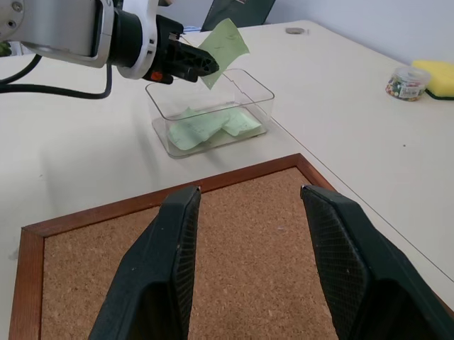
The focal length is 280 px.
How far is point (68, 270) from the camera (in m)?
0.226
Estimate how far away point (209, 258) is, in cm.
23.6
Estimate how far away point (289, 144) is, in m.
0.384
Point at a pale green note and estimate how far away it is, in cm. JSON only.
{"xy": [224, 42], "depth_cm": 33.6}
